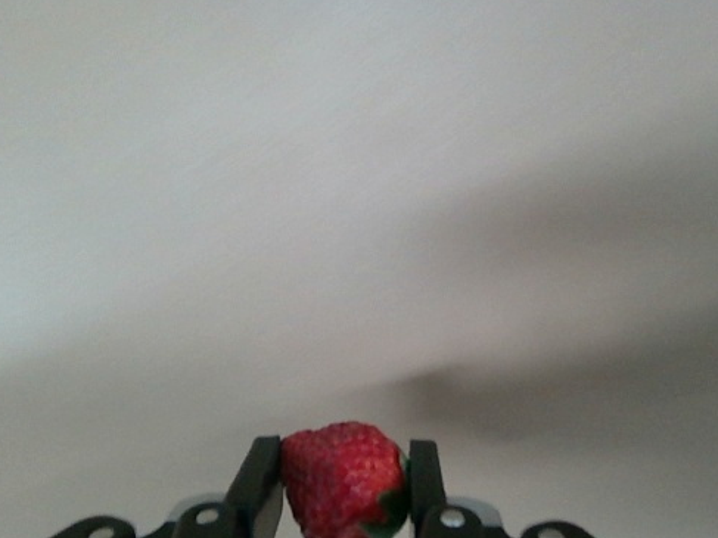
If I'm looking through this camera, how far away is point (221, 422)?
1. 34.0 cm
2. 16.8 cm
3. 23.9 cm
3.
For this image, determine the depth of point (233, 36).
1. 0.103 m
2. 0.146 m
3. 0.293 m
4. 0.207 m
4.
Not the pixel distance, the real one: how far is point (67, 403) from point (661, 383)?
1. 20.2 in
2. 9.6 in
2.
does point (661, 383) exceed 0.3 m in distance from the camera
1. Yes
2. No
2.
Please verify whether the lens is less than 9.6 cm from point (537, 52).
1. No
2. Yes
1.
